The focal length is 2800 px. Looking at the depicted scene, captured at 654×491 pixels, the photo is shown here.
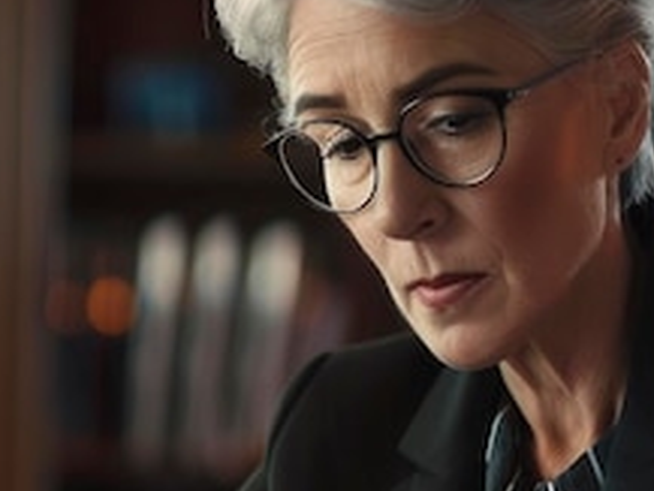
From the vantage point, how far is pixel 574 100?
1.76m

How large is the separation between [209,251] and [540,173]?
1.99 m

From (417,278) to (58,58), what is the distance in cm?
203

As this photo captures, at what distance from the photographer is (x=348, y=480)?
186 cm

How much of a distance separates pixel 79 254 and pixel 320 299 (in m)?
0.32

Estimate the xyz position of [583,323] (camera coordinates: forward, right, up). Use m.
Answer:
(1.78, 0.16, -0.05)

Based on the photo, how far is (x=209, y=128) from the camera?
3804mm

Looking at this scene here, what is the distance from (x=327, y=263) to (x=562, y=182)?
2.00 m

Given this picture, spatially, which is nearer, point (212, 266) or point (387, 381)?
point (387, 381)

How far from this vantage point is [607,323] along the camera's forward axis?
70.4 inches

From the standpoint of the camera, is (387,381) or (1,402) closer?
(387,381)

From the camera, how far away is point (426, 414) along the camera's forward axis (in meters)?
1.88

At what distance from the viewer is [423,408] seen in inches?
74.2

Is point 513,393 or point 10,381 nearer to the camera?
point 513,393

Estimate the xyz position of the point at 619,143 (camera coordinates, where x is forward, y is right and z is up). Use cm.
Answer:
(181, 19, 7)

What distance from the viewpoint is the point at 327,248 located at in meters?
3.74

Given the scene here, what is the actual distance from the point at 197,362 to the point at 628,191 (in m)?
1.87

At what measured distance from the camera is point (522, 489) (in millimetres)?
1813

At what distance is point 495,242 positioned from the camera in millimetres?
1719

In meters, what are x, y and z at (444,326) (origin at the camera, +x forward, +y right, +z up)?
(1.72, 0.07, -0.05)

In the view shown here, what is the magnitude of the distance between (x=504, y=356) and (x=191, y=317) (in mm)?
1959
